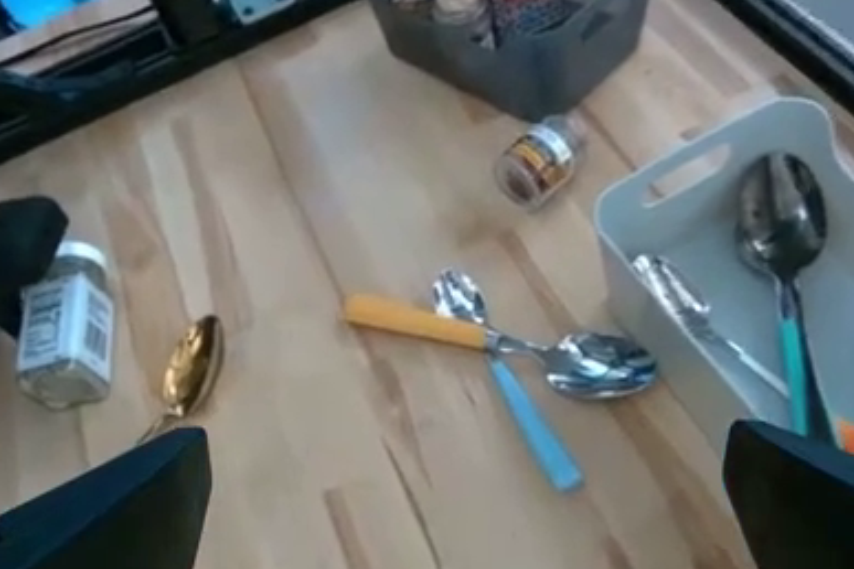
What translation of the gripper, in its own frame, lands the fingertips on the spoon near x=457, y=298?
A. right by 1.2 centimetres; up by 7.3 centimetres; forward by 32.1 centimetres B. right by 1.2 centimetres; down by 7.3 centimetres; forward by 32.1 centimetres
B.
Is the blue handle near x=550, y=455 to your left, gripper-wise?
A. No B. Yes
A.
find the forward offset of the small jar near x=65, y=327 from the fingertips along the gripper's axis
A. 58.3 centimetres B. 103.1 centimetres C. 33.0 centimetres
C.
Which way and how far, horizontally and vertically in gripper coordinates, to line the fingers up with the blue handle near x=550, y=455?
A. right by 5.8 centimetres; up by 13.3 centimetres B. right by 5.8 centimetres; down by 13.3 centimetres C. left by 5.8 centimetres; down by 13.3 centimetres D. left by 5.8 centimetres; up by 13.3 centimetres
B.
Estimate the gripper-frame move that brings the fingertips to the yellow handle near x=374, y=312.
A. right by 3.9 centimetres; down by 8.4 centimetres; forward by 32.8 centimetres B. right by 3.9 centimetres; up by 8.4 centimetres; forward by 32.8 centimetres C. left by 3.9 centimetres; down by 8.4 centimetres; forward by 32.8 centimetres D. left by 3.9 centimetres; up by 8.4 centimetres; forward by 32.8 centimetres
C.
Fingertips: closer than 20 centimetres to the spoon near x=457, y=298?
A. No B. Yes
A.
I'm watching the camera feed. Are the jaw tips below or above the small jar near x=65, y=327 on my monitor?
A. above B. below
B.
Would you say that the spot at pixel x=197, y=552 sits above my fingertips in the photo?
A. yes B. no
B.
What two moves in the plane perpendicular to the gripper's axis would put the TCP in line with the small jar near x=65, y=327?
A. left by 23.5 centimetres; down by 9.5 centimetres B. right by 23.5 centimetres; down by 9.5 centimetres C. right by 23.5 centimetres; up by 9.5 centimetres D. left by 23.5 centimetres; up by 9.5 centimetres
A.
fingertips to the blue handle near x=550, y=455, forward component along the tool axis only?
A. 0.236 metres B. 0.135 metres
A.
